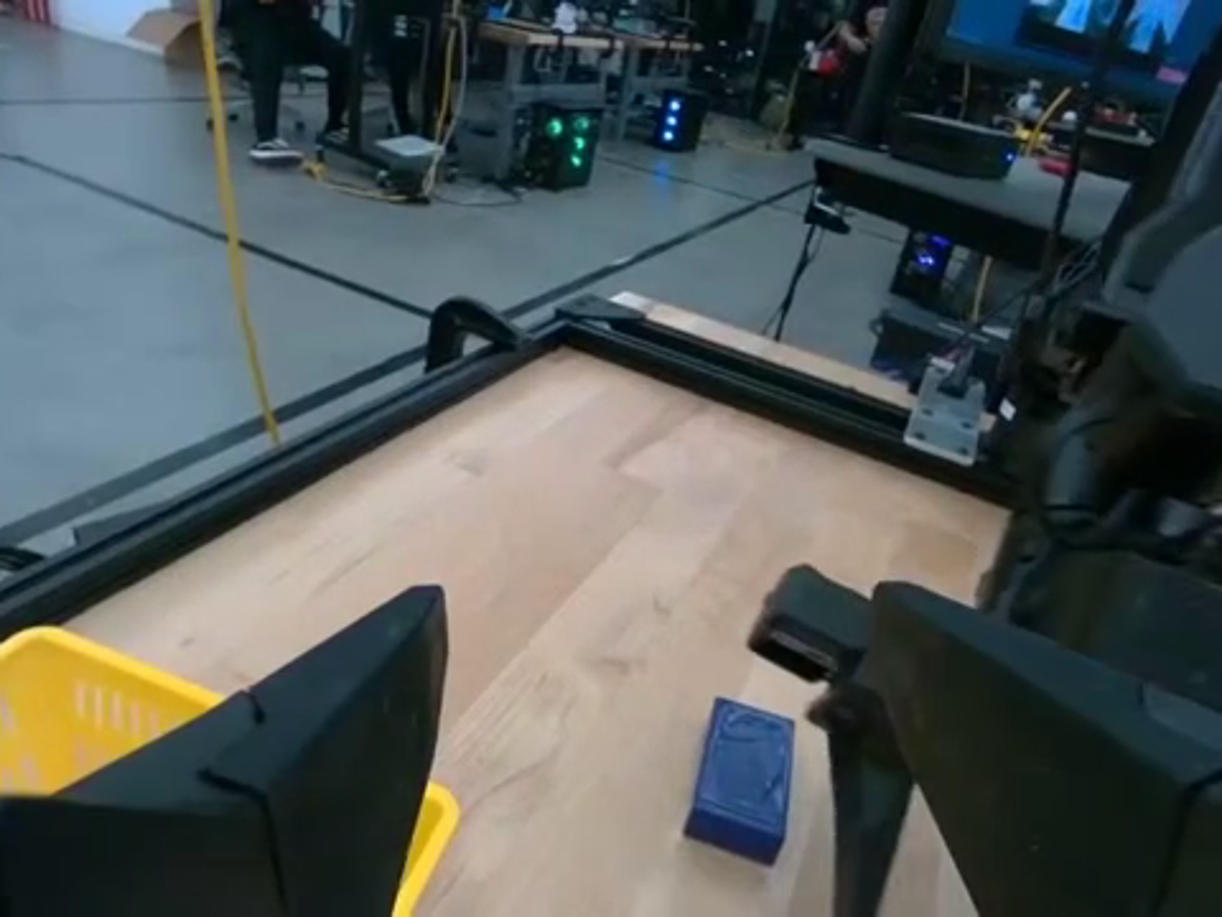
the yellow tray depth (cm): 26.3
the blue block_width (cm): 3.3
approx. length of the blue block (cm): 5.8
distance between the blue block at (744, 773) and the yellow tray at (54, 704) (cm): 24.0
